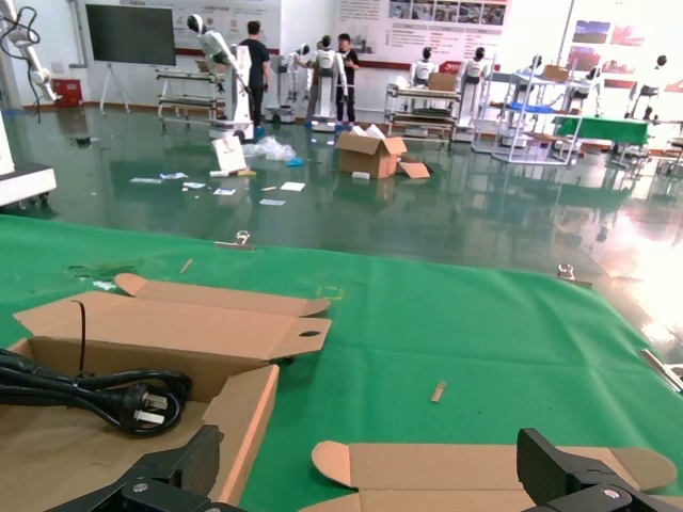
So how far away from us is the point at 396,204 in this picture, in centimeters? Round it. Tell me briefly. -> In this image, the depth of the point at 396,204 is roughly 349 cm.
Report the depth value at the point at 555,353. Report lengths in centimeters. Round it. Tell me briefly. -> The point at 555,353 lies at roughly 52 cm from the camera.
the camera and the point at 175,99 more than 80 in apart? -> yes
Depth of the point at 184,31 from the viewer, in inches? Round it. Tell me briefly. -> From the lens, the point at 184,31 is about 204 in away.
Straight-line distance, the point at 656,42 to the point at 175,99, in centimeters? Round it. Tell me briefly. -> The Euclidean distance from the point at 656,42 to the point at 175,99 measures 567 cm.
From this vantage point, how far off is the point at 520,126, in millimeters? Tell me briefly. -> The distance from the camera to the point at 520,126 is 4729 mm.
